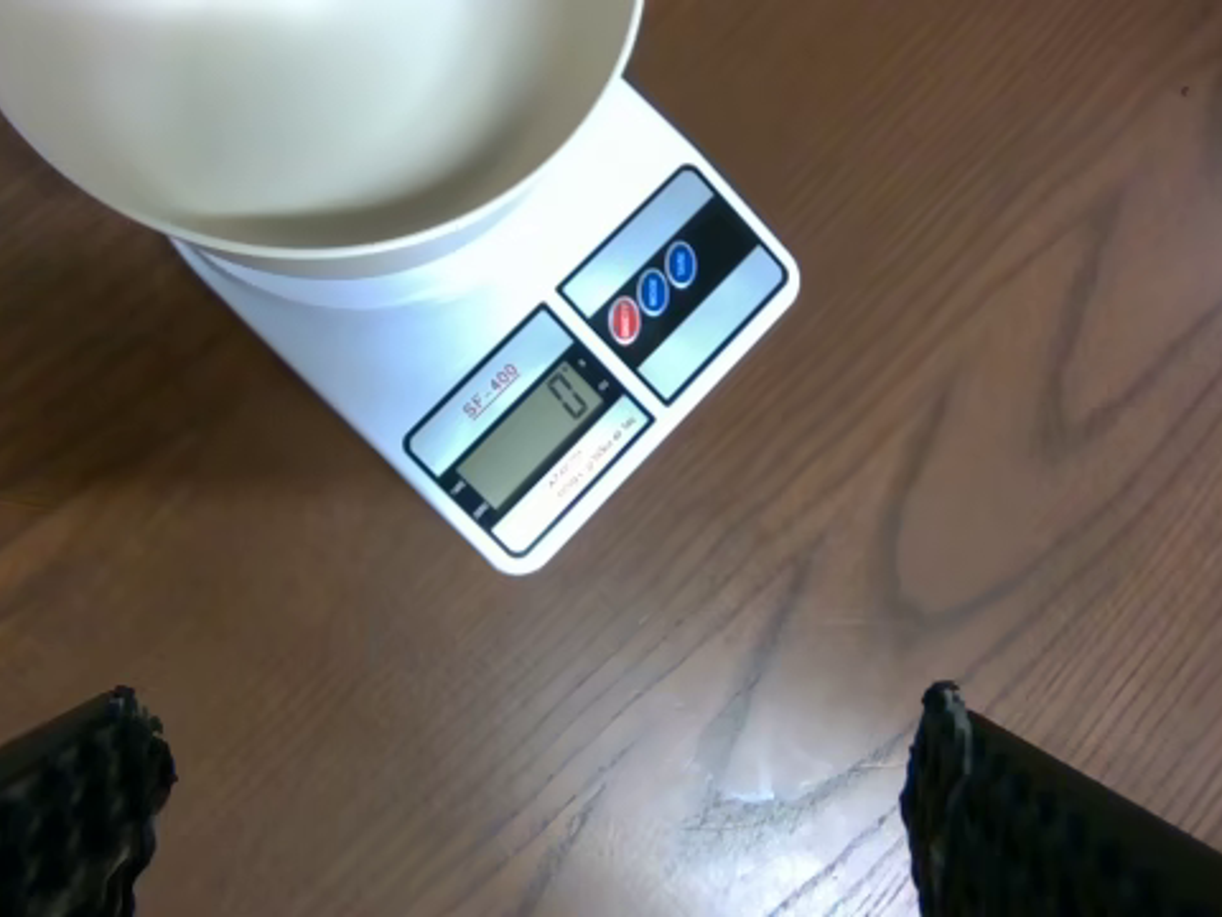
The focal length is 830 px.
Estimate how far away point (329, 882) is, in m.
0.266
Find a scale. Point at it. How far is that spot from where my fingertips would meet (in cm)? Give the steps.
Where the fingertips would meet: at (535, 752), depth ≈ 9.5 cm
Scale: at (518, 360), depth ≈ 27.5 cm
Forward = object depth − fingertip depth = 27.5 − 9.5 = 18.0 cm
Right of the fingertips ≈ -0.8 cm
Down from the fingertips ≈ -6.7 cm
Straight-line distance = √(forward² + right² + down²) = √(18.0² + (-0.8)² + (-6.7)²) = 19.2 cm
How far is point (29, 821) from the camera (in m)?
0.076
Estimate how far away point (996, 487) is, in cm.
30.8
